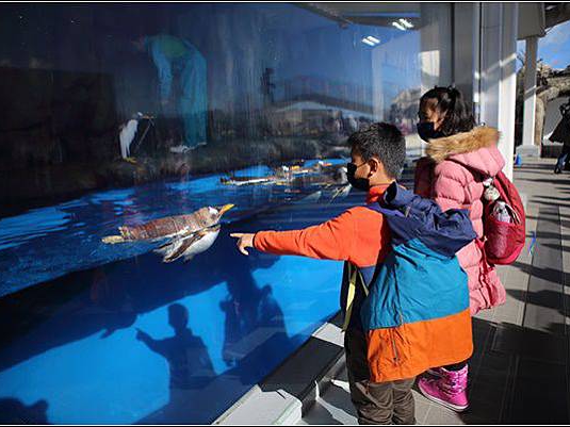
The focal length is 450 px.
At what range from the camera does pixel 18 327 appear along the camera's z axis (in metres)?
1.75

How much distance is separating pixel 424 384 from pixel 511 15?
6.08m

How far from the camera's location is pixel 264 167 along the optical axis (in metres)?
3.16

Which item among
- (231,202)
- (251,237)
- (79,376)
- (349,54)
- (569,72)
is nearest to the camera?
(251,237)

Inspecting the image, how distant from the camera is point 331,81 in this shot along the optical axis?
159 inches

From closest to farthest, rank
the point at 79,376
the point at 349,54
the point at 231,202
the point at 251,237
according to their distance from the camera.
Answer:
the point at 251,237, the point at 79,376, the point at 231,202, the point at 349,54

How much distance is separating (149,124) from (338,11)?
2733mm

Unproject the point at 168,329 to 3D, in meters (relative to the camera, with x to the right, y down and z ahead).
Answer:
(-0.65, 0.65, 2.51)

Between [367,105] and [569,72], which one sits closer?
[367,105]

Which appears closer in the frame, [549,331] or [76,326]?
[76,326]

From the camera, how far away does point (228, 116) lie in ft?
9.04

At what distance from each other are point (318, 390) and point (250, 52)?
214 centimetres

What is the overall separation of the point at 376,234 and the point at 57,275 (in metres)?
1.30

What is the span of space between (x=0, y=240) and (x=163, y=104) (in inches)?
38.2

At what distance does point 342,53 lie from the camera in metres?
4.21

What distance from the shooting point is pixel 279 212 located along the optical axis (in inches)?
135

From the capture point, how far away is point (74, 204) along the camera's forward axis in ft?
6.10

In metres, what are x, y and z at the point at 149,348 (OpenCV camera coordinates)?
(-0.73, 0.73, 2.42)

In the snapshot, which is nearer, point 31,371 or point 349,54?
point 31,371

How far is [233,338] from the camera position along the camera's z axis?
9.37ft

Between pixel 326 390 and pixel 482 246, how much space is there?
43.6 inches

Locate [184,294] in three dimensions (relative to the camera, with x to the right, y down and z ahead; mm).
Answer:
(-565, 457, 2516)

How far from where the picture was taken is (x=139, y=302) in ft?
7.34
